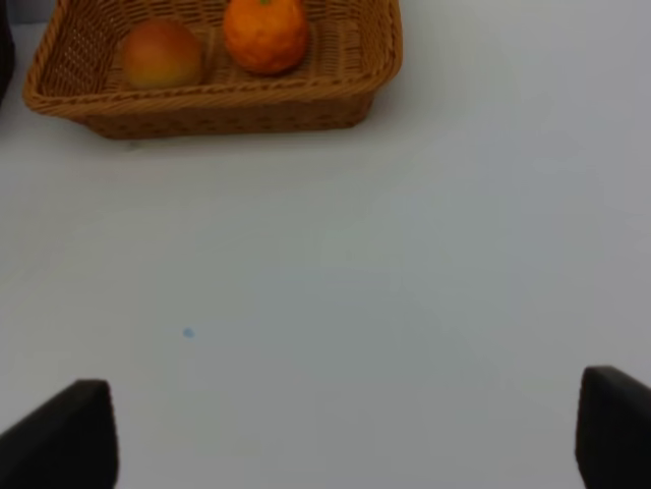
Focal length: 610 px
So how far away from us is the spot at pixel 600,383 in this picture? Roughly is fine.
approximately 109 mm
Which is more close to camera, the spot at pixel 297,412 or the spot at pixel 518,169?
the spot at pixel 297,412
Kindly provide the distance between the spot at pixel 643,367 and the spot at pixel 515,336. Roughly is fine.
approximately 76 mm
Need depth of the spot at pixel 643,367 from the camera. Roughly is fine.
approximately 381 mm
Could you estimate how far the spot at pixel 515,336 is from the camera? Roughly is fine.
approximately 399 mm
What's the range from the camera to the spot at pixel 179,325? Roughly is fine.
approximately 423 mm
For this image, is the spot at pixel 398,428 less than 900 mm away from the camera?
yep
